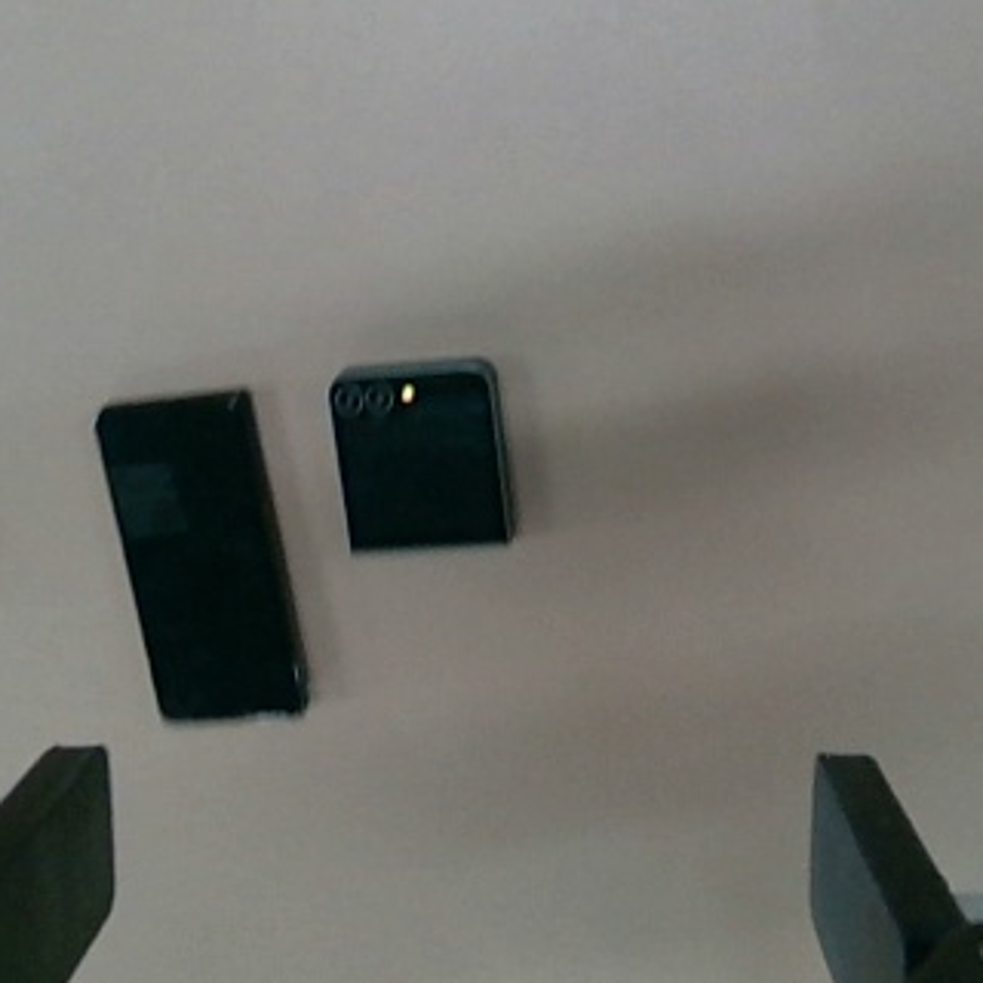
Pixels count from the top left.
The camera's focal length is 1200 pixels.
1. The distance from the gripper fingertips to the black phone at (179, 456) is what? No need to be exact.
0.39m
